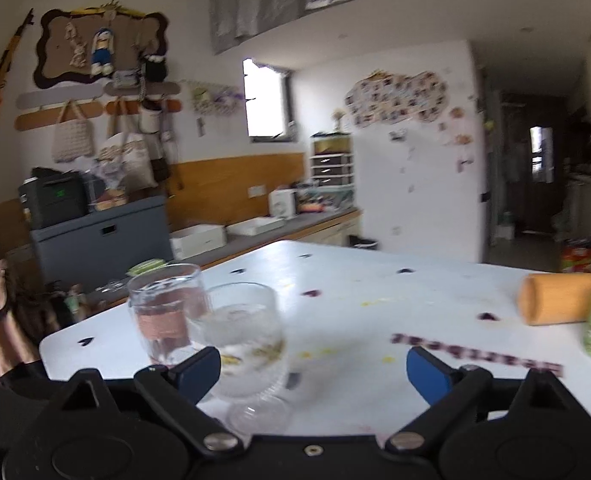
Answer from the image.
<question>How far away does the point at x=319, y=120 sit from the point where this was shot?</question>
<answer>2.99 meters</answer>
<question>How far is the point at x=276, y=165 from where the picture was taken?</question>
<answer>2.93 meters</answer>
<question>What's the depth to the cup at pixel x=246, y=343?</question>
<answer>0.21 meters</answer>
